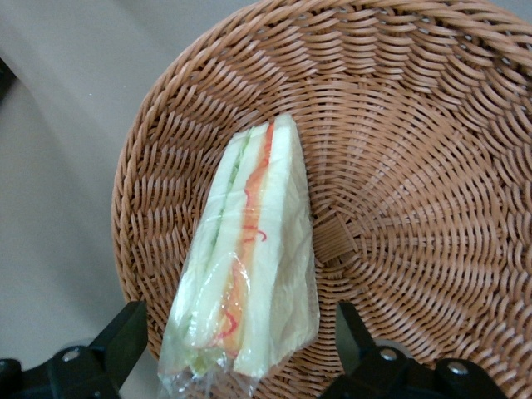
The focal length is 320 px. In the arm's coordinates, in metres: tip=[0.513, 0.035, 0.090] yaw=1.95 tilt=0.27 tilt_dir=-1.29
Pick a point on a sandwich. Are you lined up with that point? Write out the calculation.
Sandwich: pixel (249, 266)
Spot straight below the gripper: (244, 307)
Gap right in the image ~ 0.007 m
Gap up in the image ~ 0.025 m
Image right, in the arm's axes = (cos(yaw), sin(yaw)) = (cos(1.95), sin(1.95)) = (-0.370, 0.929)
Image up, in the arm's axes = (-sin(yaw), cos(yaw)) = (-0.929, -0.370)
Move = gap right * image right + gap up * image up = 0.007 * (-0.370, 0.929) + 0.025 * (-0.929, -0.370) = (-0.026, -0.003) m
Goal = tip + move = (0.513, 0.035) + (-0.026, -0.003) = (0.487, 0.032) m
Length of the move = sqrt((-0.026)**2 + (-0.003)**2) = 0.026 m
Lined up (within 0.02 m)? 0.026 >= 0.02, so no
